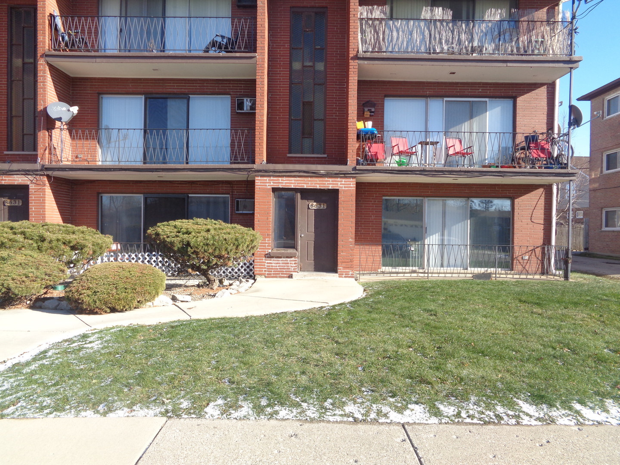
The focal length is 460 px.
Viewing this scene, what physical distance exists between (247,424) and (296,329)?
2.72 meters

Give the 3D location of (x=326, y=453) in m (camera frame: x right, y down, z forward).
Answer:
(0.13, 1.73, 3.56)

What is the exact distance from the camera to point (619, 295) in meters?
8.98

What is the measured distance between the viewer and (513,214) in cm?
1410

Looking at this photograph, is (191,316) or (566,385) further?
(191,316)

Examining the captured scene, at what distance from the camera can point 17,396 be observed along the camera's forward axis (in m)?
4.43

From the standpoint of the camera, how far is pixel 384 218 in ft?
46.6

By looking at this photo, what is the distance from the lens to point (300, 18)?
539 inches

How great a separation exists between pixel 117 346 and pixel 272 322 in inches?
89.6

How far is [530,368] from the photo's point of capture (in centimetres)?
519

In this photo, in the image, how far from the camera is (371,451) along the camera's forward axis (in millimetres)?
3609

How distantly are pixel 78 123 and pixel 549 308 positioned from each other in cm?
1370

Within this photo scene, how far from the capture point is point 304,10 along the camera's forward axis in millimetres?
13633

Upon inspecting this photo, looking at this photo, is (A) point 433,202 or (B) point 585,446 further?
(A) point 433,202

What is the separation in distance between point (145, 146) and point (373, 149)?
694 cm

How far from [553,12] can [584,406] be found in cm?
1362

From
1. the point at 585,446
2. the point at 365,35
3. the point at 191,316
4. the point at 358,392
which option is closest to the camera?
the point at 585,446

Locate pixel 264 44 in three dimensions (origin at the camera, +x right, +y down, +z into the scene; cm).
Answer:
(-128, -523, 1269)

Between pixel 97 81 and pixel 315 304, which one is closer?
pixel 315 304

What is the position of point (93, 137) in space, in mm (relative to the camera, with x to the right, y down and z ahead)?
(-6663, -2937, 14016)

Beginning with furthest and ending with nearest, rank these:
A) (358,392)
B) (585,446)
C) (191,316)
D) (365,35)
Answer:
1. (365,35)
2. (191,316)
3. (358,392)
4. (585,446)

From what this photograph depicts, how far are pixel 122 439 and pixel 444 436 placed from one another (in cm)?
266

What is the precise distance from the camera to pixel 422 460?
11.5 feet
